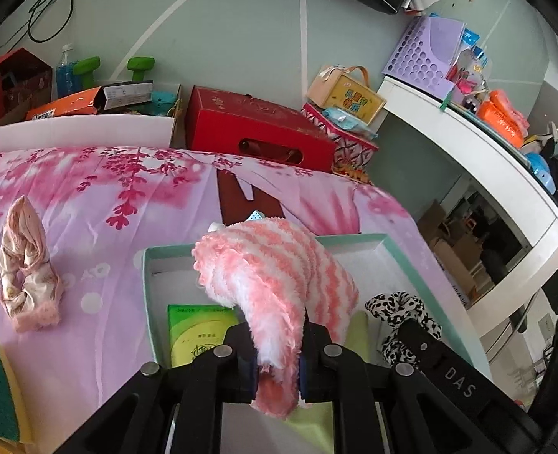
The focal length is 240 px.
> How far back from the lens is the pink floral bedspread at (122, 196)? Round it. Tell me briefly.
Looks like 0.21 meters.
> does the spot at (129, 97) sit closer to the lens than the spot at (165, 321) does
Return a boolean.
False
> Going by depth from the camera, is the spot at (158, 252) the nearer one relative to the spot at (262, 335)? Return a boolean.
False
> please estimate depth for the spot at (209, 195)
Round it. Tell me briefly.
Estimated at 0.27 meters.
